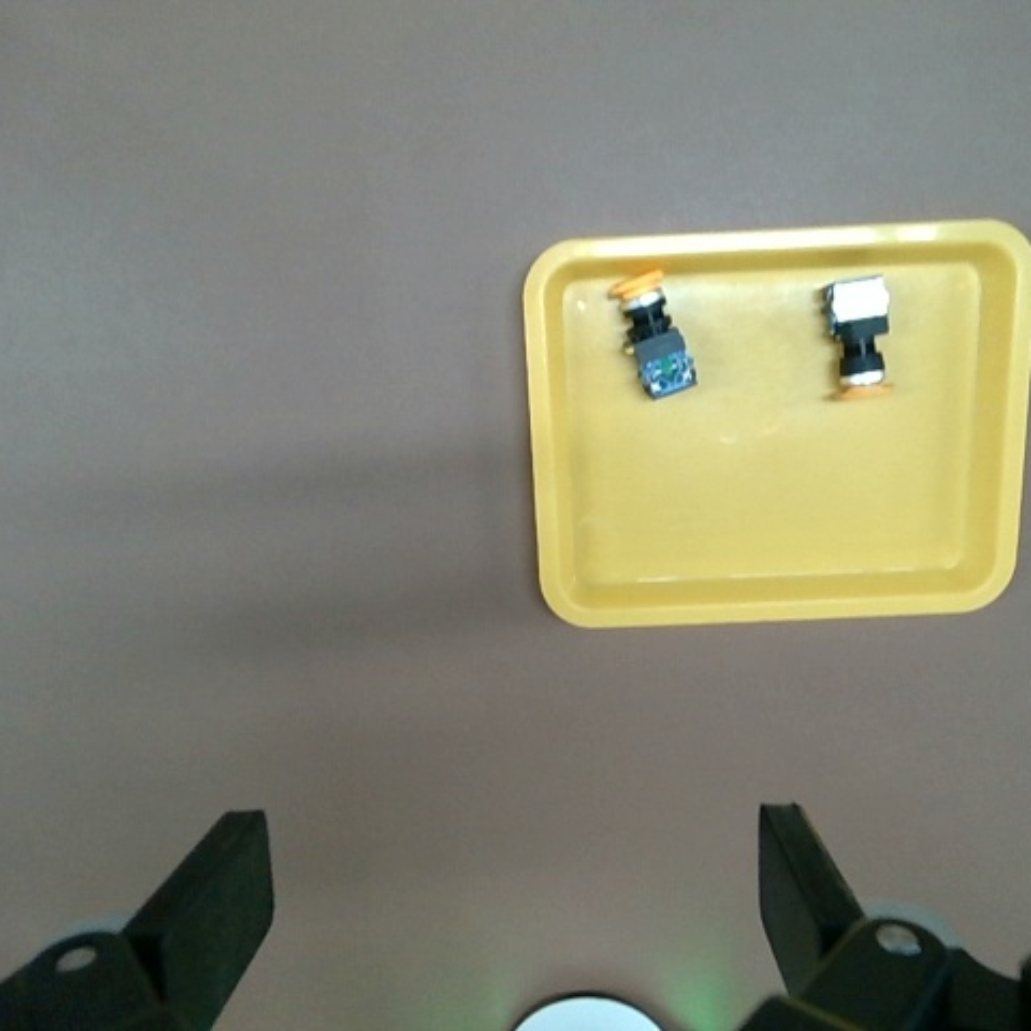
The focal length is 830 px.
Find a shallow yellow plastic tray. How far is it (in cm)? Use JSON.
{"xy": [780, 589], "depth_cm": 59.8}
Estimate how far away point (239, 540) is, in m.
0.608
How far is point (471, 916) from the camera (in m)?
0.679
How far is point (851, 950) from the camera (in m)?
0.104
